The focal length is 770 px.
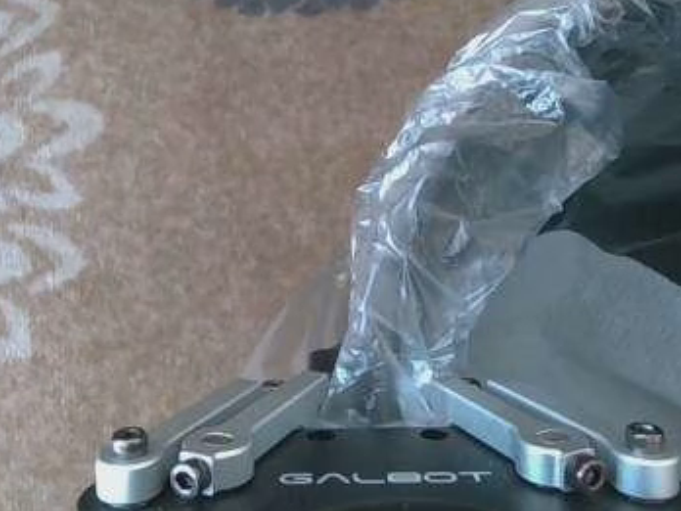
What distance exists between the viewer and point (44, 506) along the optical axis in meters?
0.439

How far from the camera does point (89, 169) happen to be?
0.498m

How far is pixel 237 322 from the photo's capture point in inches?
18.96

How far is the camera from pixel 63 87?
51.3 cm

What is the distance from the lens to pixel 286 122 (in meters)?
0.525

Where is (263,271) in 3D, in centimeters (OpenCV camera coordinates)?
(-5.0, 0.9, 49.2)

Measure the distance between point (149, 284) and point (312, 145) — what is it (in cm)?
14.2

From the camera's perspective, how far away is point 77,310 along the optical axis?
18.57 inches

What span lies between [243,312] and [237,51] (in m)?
0.188

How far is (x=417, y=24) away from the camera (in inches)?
21.99

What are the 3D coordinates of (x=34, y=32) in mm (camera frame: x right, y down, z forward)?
(-216, -157, 523)

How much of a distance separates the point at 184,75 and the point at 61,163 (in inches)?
4.07

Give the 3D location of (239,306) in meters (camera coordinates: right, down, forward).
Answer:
(-0.063, 0.031, 0.485)

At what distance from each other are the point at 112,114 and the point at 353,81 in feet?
0.552

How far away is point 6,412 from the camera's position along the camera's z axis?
1.477 feet

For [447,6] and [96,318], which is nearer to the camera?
[96,318]

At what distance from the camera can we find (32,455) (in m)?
0.446

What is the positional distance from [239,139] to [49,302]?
160 millimetres

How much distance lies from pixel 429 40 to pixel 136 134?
22.2 cm
